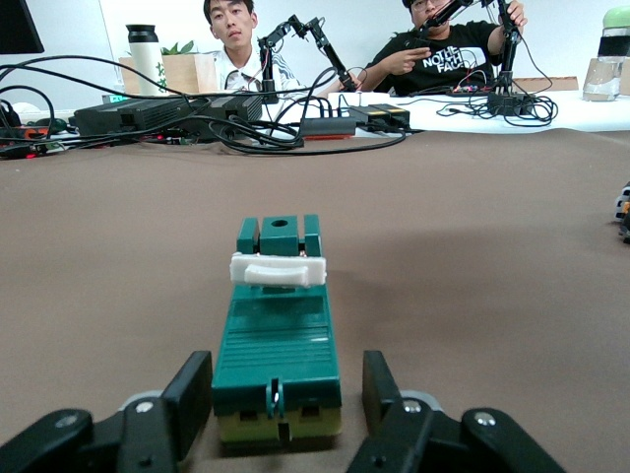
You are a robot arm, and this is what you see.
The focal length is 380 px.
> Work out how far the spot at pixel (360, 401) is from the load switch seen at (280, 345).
about 0.042 m
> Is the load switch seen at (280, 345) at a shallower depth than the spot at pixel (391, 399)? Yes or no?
no
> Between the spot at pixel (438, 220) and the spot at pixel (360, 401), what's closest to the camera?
the spot at pixel (360, 401)
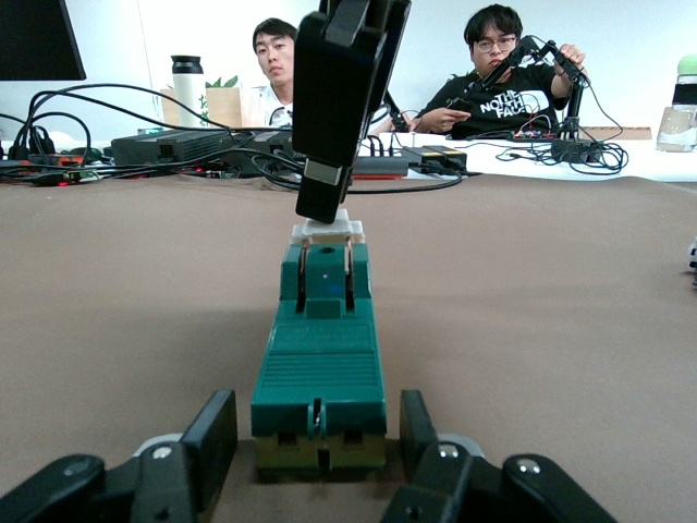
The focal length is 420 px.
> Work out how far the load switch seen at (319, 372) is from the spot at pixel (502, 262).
about 0.218 m
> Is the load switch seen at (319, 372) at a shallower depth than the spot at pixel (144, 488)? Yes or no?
no
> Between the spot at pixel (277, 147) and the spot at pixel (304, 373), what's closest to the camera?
the spot at pixel (304, 373)
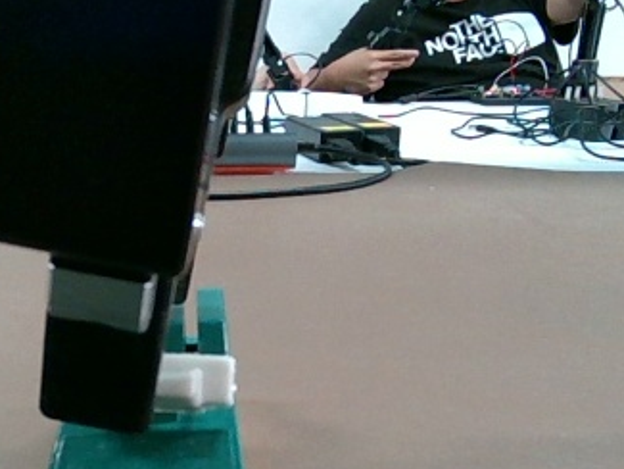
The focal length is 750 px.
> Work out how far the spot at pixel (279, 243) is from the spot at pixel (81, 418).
about 0.309 m
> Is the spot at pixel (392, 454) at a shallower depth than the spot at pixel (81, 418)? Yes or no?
no
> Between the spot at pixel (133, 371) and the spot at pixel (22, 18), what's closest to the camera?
the spot at pixel (22, 18)
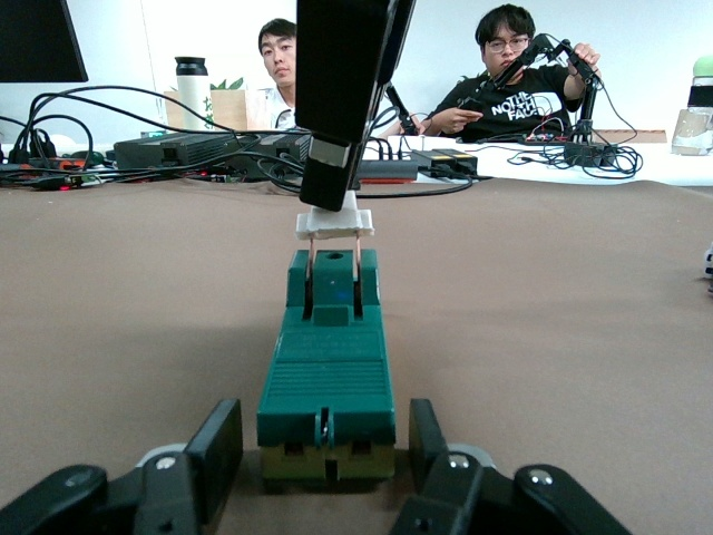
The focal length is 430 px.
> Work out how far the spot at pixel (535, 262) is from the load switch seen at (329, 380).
about 0.241 m
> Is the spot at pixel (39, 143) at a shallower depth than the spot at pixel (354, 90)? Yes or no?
no
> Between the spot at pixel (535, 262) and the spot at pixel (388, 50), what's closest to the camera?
the spot at pixel (388, 50)
